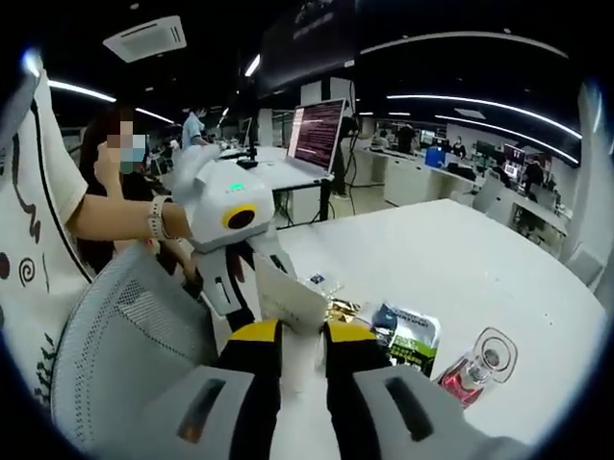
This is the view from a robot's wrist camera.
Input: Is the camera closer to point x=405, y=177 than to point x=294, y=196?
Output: No.
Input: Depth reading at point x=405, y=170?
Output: 2.50 m.
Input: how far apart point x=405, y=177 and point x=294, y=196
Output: 1.61 m.
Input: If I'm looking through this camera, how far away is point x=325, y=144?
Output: 0.58 m.
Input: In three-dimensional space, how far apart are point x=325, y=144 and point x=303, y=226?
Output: 0.26 m.
